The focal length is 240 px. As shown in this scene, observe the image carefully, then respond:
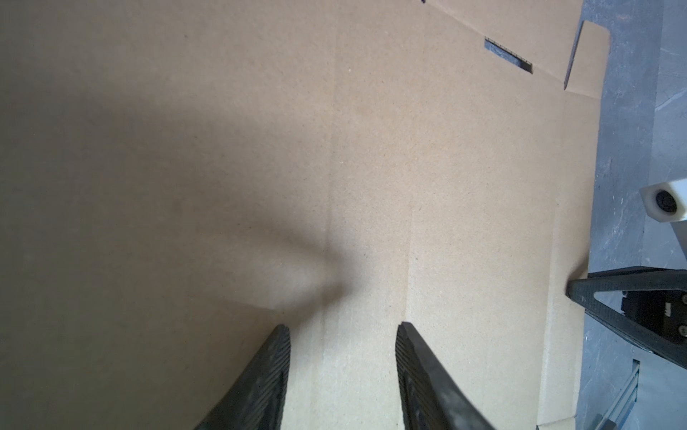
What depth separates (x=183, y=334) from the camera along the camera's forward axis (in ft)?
0.262

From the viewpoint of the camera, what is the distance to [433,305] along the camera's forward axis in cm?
13.8

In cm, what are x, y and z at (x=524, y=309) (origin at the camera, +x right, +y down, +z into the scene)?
(13.9, 7.6, 18.4)

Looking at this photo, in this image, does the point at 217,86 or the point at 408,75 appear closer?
the point at 217,86

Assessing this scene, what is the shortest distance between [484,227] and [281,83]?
0.144 m

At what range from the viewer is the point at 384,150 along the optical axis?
0.116 metres

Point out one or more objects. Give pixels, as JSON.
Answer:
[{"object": "cream block", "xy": [669, 216]}]

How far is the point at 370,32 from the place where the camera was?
0.361 ft

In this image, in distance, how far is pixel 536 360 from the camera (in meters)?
0.196

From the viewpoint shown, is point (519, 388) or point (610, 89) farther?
point (610, 89)

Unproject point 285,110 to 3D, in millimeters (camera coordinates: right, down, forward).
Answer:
(-22, -34, 94)

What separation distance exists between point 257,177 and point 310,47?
0.177 ft

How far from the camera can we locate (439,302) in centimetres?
14.0

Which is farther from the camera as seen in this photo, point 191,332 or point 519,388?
point 519,388

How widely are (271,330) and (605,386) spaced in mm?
553

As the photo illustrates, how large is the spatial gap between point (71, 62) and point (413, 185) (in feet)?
0.431

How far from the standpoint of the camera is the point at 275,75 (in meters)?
0.092

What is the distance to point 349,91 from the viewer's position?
106mm
